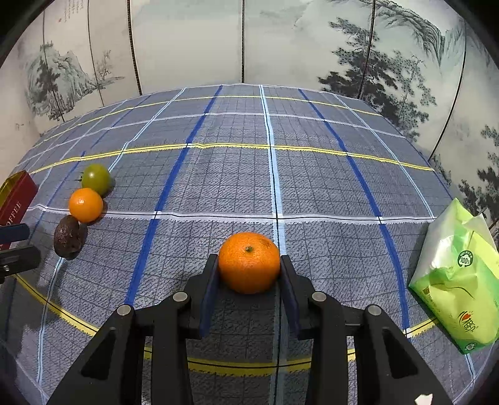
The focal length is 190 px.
Please work out how wide the orange @ (248,256) is. Answer in centimeters.
Answer: 3.5 cm.
Is the green tomato @ (96,178) or is the orange @ (248,256) the farther one from the camera?
Answer: The green tomato.
